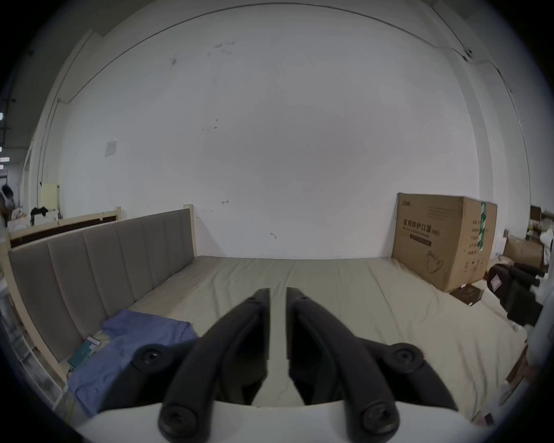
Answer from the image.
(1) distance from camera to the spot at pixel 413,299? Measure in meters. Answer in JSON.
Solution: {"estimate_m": 0.551}
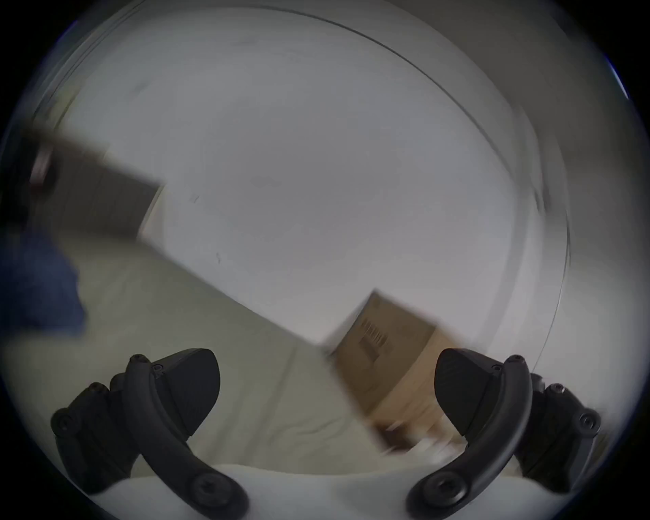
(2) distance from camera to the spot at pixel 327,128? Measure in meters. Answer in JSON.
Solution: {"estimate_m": 1.064}
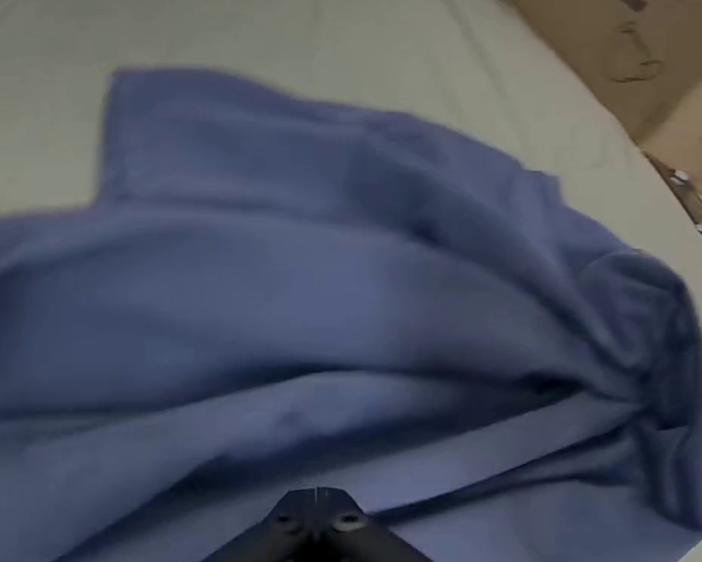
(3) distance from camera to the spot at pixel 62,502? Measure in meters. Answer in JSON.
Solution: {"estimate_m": 0.105}
